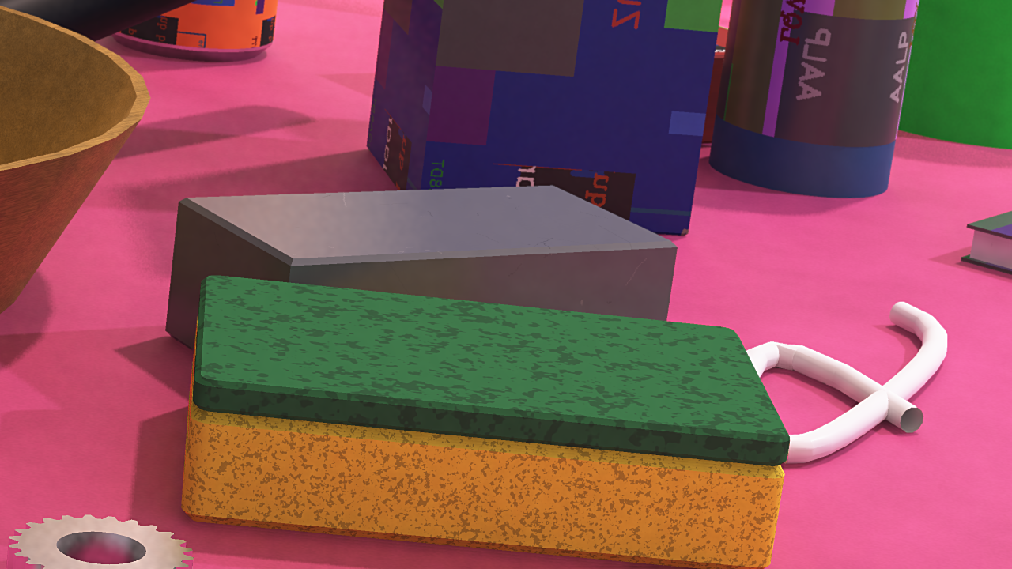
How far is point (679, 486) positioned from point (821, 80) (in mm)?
323

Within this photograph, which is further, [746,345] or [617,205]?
[617,205]

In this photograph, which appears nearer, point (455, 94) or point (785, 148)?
point (455, 94)

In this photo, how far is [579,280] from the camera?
669 mm

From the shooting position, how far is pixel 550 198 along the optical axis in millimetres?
705

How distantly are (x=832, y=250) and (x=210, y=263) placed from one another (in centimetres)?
22.4

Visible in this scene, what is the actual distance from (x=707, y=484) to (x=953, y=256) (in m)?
0.281

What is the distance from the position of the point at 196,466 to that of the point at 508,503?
0.187 feet

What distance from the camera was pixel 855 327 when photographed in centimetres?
75.1

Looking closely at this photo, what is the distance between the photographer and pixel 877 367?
2.362ft

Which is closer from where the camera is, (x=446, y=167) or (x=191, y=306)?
(x=191, y=306)

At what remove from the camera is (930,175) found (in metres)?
0.927

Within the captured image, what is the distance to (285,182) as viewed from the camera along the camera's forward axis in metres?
0.817

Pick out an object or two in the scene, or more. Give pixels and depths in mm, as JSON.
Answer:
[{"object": "sponge", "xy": [480, 426], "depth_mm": 562}]

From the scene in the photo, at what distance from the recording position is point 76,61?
73.6 centimetres

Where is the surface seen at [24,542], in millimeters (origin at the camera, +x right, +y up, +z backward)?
(-81, -43, -524)

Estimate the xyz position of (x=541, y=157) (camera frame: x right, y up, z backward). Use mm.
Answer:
(9, 33, -801)

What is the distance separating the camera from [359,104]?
920 mm
